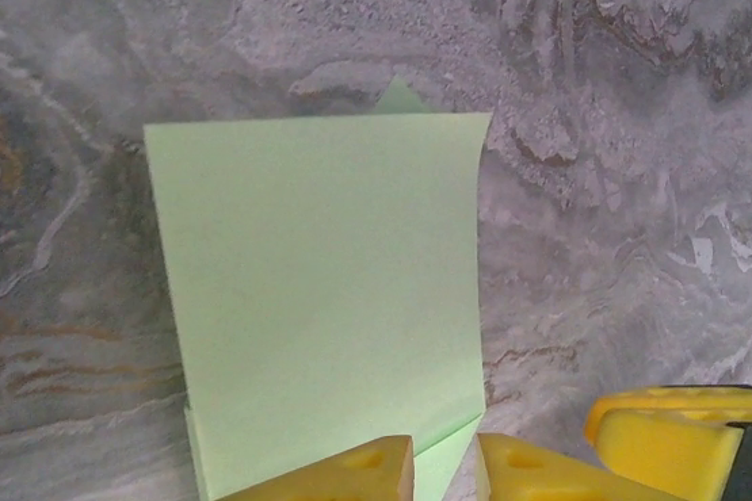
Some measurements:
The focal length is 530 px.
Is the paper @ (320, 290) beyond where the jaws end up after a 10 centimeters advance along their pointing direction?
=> no
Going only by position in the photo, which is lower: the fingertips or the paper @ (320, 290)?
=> the fingertips
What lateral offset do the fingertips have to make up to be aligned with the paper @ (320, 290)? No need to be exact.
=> 3 centimeters to the left
